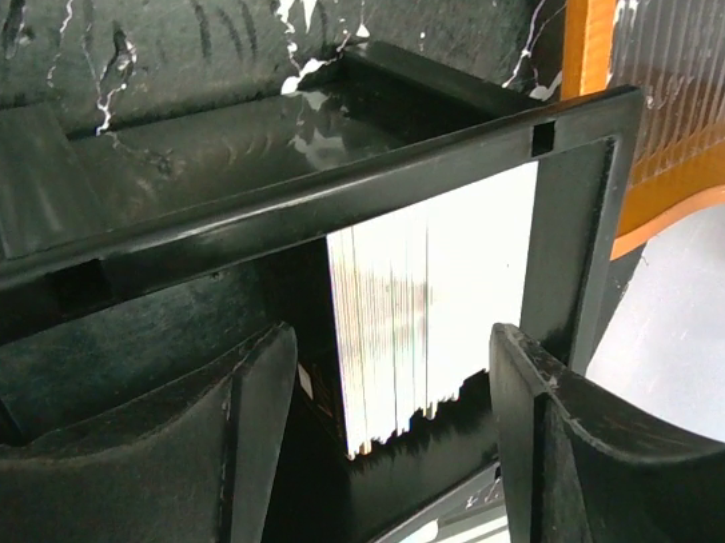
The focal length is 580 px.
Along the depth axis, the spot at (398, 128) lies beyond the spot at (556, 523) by 6 cm.
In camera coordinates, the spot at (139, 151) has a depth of 14 cm.
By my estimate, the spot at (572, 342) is 18 cm from the camera.
